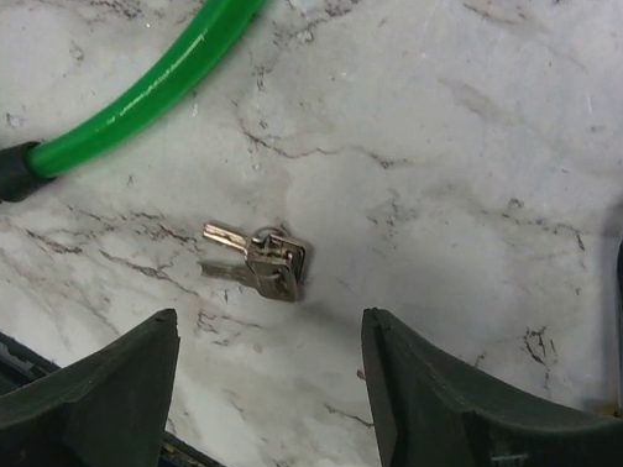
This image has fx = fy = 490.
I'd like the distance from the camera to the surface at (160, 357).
The camera is 12 centimetres from the surface at (160, 357).
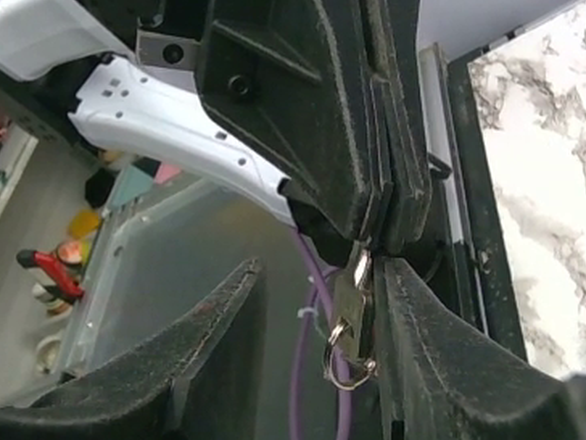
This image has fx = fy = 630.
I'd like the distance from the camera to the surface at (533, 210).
The camera is 48 centimetres from the surface at (533, 210).
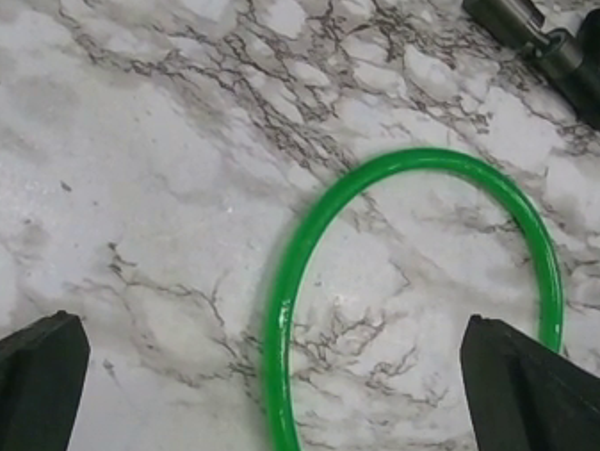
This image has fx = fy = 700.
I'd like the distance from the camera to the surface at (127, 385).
The camera is 32 centimetres from the surface at (127, 385).
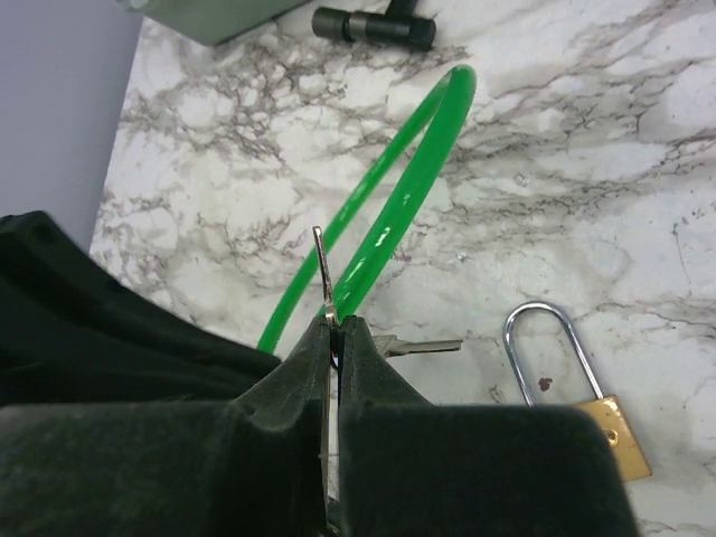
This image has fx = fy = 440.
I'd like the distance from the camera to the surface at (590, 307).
The camera is 28 centimetres from the surface at (590, 307).
